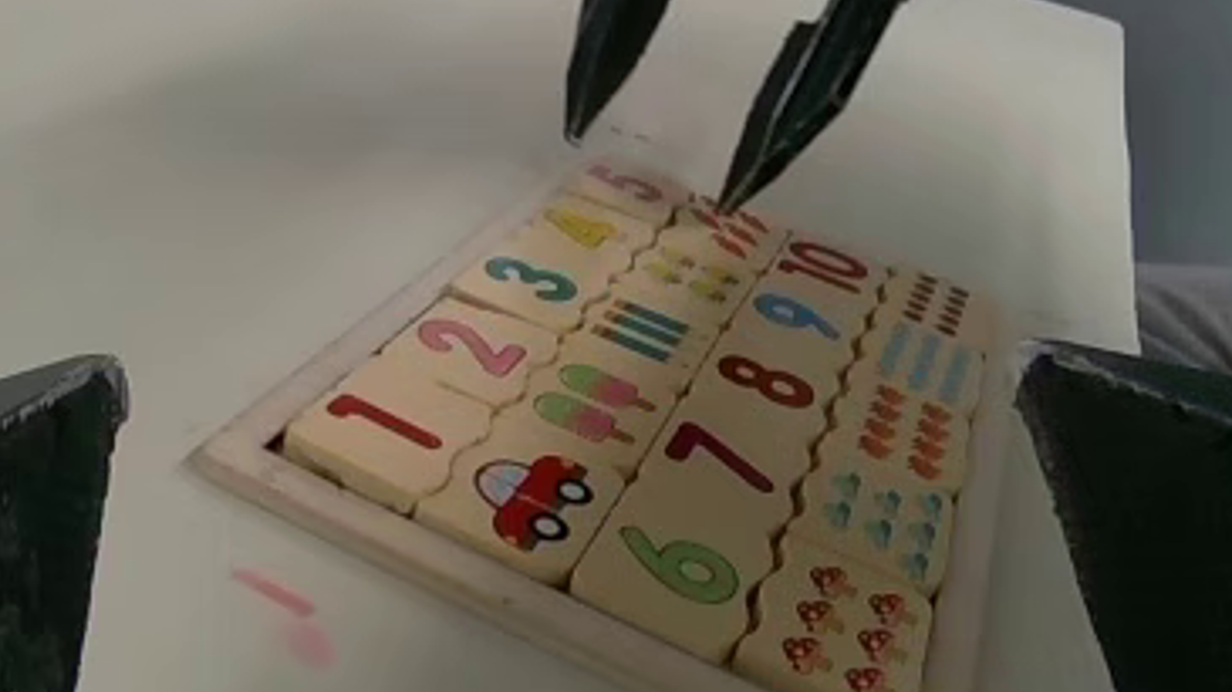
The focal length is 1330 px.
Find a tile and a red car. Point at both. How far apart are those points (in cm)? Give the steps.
Tile: at (386, 433), depth ≈ 23.7 cm
Red car: at (534, 491), depth ≈ 23.1 cm
Difference in the image plane ≈ 2.8 cm
Depth difference = 23.7 − 23.1 = 0.6 cm
Total distance = √(difference in the image plane² + depth difference²) = √(2.8² + 0.6²) = 2.9 cm
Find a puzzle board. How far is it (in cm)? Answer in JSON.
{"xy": [686, 440], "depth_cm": 25.6}
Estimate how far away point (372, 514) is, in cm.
21.8
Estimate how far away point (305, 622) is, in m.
0.194
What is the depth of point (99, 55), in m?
0.368
